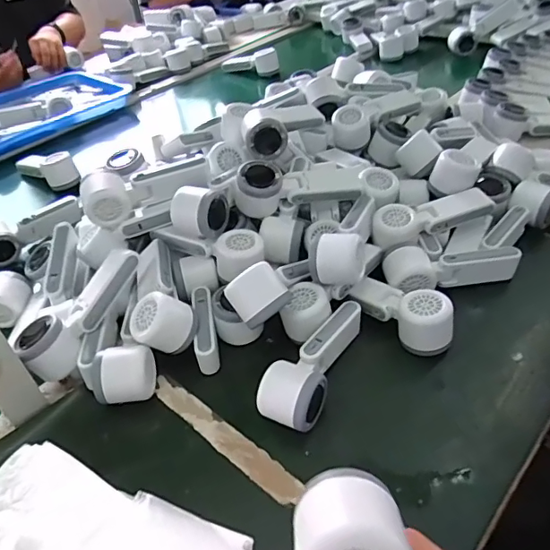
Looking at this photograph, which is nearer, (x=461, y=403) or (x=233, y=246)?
(x=461, y=403)

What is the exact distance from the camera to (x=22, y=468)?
431mm

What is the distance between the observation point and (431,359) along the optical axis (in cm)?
55.6

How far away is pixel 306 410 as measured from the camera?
0.475 meters

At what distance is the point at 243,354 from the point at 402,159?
1.270 ft

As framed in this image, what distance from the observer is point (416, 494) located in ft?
1.412

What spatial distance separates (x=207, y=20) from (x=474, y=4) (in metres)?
0.760

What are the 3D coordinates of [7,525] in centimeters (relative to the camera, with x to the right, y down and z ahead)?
(-21.0, 19.6, 39.1)

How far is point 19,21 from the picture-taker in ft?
5.158

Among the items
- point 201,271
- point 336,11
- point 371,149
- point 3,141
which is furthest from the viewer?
point 336,11

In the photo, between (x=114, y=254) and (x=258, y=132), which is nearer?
(x=114, y=254)

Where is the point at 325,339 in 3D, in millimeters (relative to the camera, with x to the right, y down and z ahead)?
(54, 69, 529)

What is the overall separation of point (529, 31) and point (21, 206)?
1.424 meters

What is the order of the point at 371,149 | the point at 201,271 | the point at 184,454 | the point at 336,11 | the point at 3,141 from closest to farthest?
1. the point at 184,454
2. the point at 201,271
3. the point at 371,149
4. the point at 3,141
5. the point at 336,11

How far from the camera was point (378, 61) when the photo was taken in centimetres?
127.6

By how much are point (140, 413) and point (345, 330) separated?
24.1 cm

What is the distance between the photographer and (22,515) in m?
0.397

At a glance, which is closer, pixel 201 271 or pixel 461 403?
pixel 461 403

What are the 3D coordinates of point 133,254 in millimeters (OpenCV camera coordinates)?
(-163, -23, 571)

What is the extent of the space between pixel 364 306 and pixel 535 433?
0.215 m

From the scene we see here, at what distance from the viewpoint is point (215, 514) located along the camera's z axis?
45.0cm

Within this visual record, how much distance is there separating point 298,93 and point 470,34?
1.966 feet

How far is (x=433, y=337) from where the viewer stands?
1.767 feet
